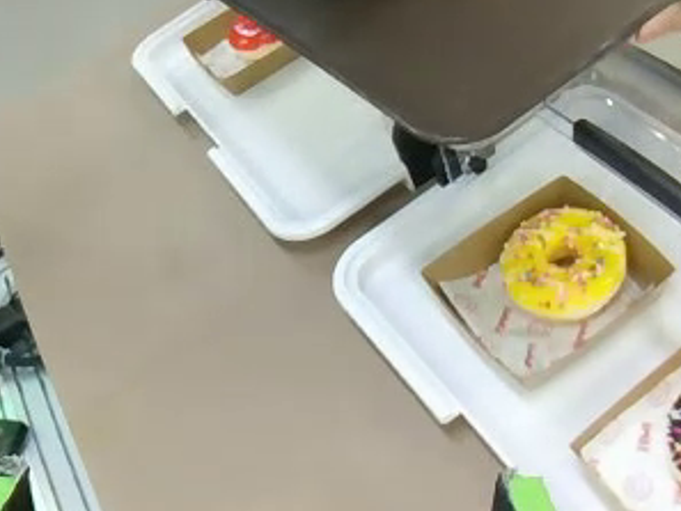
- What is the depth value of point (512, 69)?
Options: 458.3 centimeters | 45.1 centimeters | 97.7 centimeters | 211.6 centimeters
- 45.1 centimeters
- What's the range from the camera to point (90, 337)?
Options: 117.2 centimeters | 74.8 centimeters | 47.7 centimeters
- 74.8 centimeters
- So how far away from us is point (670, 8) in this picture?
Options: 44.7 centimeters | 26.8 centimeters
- 44.7 centimeters
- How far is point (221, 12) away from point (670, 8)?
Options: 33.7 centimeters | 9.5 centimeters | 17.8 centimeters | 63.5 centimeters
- 63.5 centimeters
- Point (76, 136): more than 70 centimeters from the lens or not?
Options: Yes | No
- Yes
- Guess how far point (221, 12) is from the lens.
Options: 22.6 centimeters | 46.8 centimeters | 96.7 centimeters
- 96.7 centimeters
